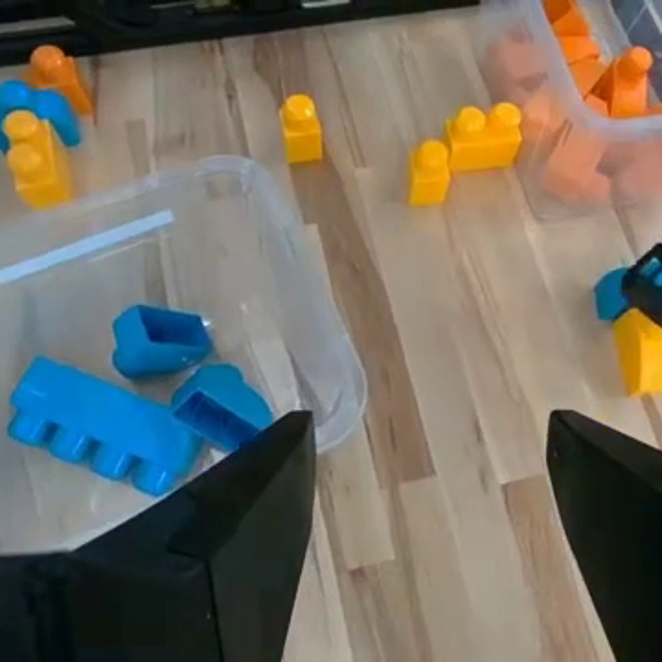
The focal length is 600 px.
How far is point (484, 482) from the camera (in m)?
0.451
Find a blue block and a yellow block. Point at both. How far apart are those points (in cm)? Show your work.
Blue block: at (160, 337), depth ≈ 43.6 cm
Yellow block: at (484, 135), depth ≈ 51.0 cm
Offset across the image ≈ 30.3 cm
Depth offset = 51.0 − 43.6 = 7.4 cm
Distance = √(offset across the image² + depth offset²) = √(30.3² + 7.4²) = 31.2 cm
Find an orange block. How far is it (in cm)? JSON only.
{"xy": [54, 74], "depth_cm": 49.9}
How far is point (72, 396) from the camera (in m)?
0.407
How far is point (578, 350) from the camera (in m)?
0.496
